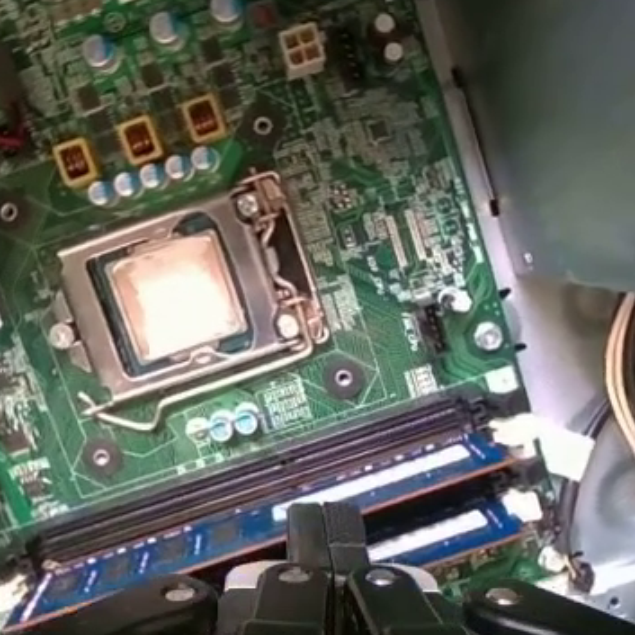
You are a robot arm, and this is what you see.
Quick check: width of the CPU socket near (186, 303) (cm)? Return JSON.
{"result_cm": 5.1}
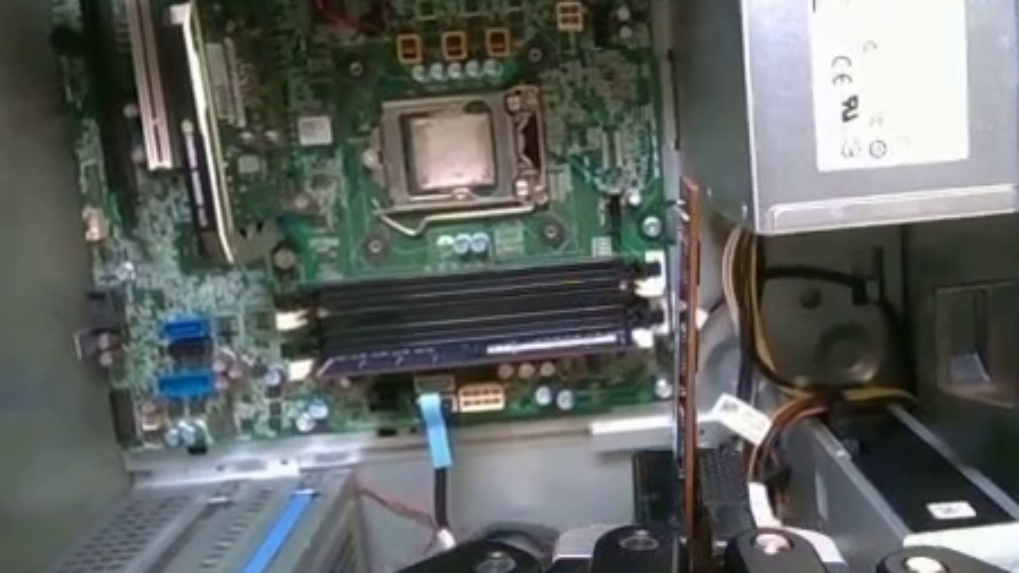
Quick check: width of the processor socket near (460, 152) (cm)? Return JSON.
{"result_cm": 4.7}
